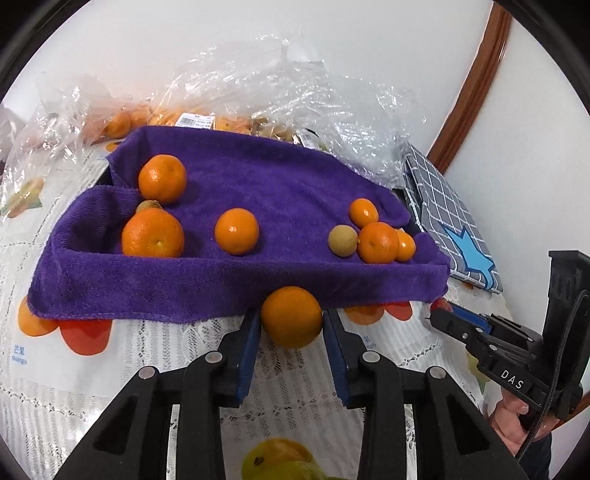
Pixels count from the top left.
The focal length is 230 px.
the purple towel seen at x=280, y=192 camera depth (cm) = 24.2
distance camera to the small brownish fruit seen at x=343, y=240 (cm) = 18.8
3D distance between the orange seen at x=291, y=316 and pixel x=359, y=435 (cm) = 9.1
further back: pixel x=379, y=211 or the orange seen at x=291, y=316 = pixel x=379, y=211
